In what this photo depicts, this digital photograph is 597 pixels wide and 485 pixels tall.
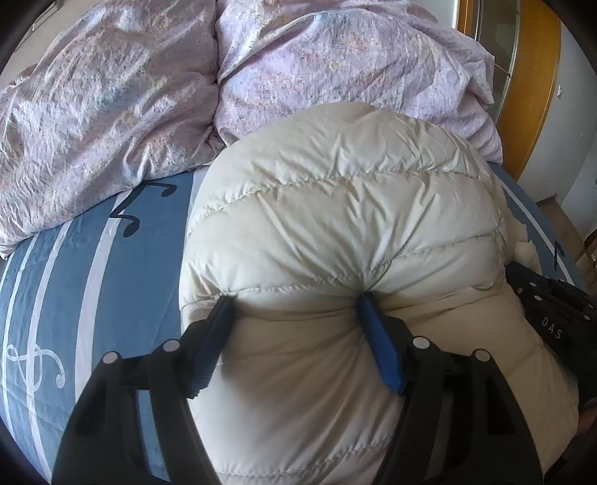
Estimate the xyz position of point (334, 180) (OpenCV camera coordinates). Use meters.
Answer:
(0.018, -0.029, 0.106)

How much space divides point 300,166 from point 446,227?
0.267 ft

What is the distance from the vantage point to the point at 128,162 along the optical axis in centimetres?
23.5

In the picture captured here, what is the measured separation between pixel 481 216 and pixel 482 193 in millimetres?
19

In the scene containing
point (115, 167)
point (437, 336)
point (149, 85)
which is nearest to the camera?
point (437, 336)

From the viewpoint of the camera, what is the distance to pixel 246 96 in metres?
0.26

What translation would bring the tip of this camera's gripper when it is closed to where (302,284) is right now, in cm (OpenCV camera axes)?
(0.2, -1.6, -2.8)

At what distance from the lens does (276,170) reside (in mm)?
110

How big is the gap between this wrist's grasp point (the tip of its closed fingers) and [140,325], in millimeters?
140

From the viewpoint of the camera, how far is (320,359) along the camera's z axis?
95 millimetres

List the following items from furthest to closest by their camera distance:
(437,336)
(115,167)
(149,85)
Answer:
(115,167)
(149,85)
(437,336)

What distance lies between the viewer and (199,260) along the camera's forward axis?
0.11 meters

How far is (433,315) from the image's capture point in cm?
10.3

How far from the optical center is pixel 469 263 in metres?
0.10

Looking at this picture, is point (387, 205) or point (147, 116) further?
point (147, 116)

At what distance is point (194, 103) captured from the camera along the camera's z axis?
0.25 meters

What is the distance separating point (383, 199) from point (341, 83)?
22.6 cm

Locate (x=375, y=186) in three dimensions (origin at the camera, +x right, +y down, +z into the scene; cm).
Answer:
(3.8, -2.7, 10.5)

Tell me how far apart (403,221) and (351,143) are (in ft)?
0.15

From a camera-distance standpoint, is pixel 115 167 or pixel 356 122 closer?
pixel 356 122

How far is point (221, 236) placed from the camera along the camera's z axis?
0.11 meters

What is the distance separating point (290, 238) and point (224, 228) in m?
0.04

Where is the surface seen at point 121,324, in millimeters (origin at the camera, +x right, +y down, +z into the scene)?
(-156, 73, 151)

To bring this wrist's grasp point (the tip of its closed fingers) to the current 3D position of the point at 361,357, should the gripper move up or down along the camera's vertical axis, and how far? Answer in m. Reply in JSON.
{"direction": "down", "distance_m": 0.020}

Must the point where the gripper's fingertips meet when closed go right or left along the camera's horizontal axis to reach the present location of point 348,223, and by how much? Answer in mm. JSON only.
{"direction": "right", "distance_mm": 23}

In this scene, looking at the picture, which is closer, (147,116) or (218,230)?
(218,230)

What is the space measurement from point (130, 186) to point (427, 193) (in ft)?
1.17
